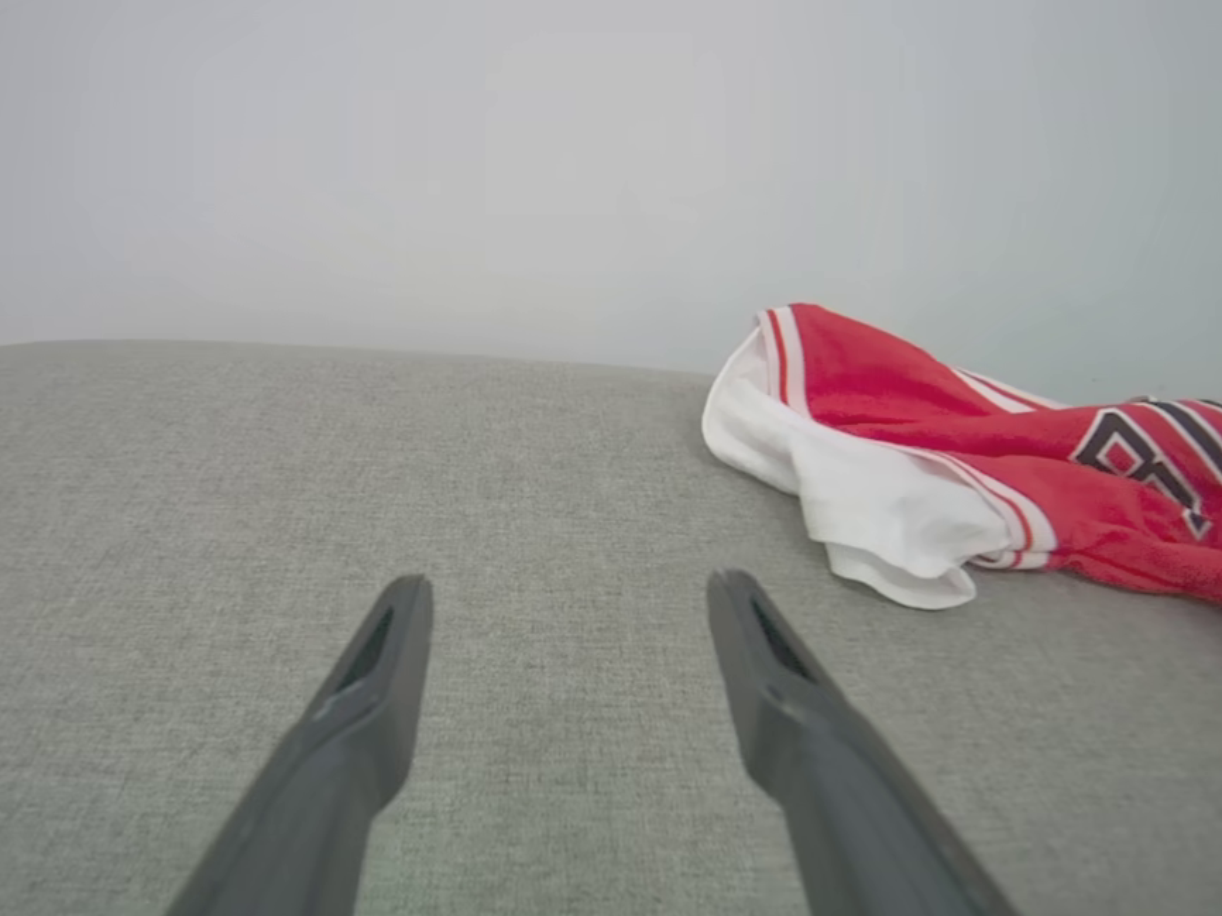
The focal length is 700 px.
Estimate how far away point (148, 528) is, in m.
0.235
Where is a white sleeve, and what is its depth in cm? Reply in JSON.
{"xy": [898, 517], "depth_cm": 23.0}
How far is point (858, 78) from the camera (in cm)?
45.1
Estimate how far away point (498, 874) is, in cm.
15.4
